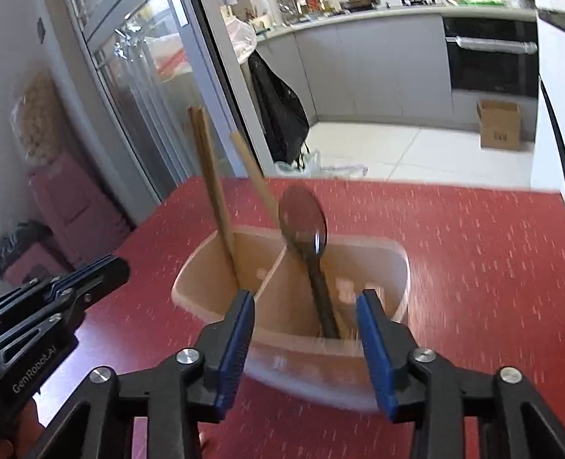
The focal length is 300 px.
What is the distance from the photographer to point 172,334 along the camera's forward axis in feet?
1.140

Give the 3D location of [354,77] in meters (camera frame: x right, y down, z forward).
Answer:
(0.465, -1.005, 1.789)

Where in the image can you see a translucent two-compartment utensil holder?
[282,369]

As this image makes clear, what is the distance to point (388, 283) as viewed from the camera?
186mm

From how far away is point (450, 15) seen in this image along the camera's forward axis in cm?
112.4

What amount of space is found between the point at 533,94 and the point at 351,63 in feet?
3.807

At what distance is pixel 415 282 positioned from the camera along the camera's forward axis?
0.299 m

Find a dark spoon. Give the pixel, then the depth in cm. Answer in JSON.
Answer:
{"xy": [302, 222], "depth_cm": 19.7}

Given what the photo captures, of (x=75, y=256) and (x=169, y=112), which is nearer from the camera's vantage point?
(x=169, y=112)

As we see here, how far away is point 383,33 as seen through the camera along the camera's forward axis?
145.2cm

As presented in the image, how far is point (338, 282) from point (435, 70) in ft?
5.716

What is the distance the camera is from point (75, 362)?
347 mm

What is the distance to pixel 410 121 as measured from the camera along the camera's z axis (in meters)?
1.752

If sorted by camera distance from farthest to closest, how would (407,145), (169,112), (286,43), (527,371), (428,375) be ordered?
(286,43)
(407,145)
(169,112)
(527,371)
(428,375)

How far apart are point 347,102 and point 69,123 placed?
1.757m

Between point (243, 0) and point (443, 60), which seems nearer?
point (443, 60)

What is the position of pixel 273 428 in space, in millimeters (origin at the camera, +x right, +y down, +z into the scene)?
(-11, 176, 227)

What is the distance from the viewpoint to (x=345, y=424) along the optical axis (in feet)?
0.695

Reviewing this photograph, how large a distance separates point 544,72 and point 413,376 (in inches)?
47.36

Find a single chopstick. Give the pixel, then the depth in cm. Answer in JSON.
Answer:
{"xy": [258, 180], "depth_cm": 21.7}
